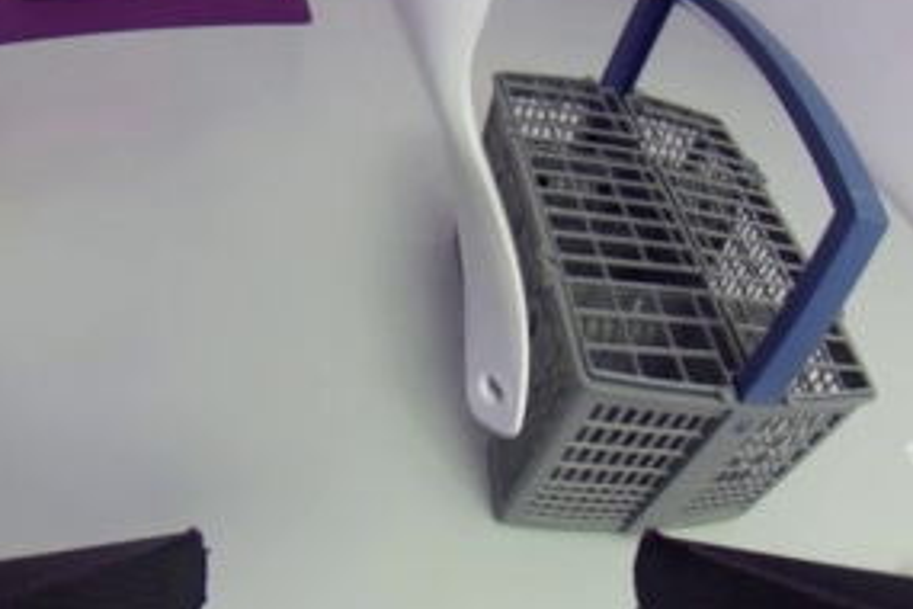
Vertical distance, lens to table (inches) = 11.8
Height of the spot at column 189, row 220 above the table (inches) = 0.0
